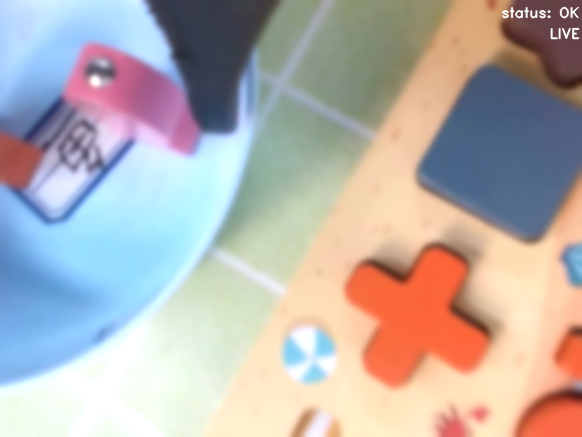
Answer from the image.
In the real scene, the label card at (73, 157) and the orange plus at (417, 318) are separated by 10.5 centimetres, point to point.
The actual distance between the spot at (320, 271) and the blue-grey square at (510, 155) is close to 5.8 centimetres.
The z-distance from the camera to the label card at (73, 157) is 17.1 centimetres.
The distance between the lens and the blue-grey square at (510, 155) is 15.4 centimetres.
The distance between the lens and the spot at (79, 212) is 16.9 centimetres.
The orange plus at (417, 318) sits 15.5 centimetres from the camera.
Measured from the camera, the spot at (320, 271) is 16.5 centimetres away.
